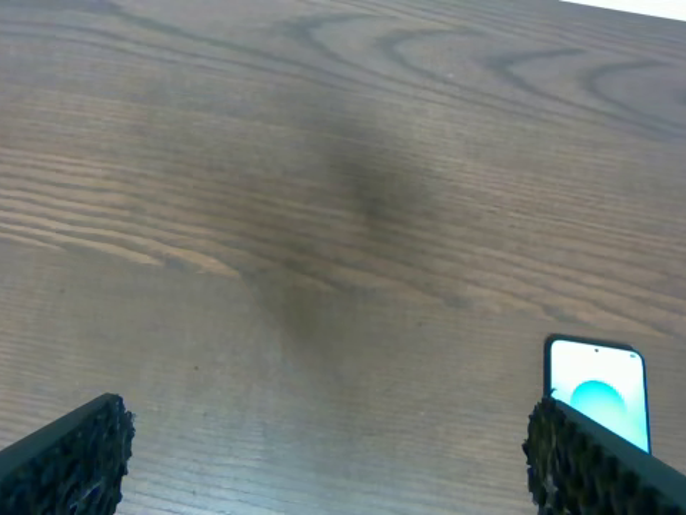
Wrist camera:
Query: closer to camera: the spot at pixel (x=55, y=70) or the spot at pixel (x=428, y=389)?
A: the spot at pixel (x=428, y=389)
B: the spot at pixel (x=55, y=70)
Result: A: the spot at pixel (x=428, y=389)
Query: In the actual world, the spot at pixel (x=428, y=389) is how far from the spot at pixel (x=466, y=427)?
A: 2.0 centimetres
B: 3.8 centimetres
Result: B: 3.8 centimetres
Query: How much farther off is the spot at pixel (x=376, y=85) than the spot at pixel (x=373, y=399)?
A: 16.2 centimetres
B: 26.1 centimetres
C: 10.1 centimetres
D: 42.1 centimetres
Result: C: 10.1 centimetres
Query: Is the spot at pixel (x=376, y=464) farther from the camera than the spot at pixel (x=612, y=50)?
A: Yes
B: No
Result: B: No
